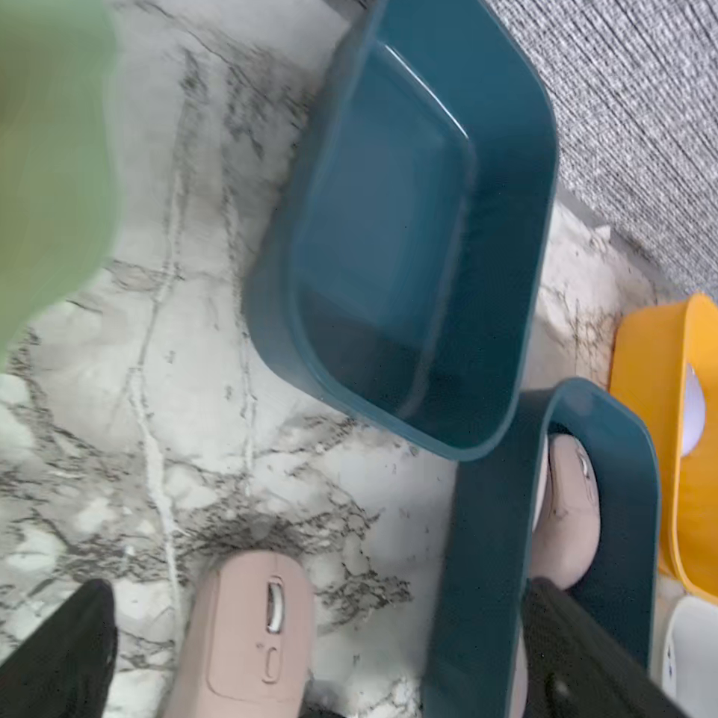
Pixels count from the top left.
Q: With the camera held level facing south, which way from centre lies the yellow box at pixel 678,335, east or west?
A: west
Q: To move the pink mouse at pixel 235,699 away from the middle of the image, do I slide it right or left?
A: left
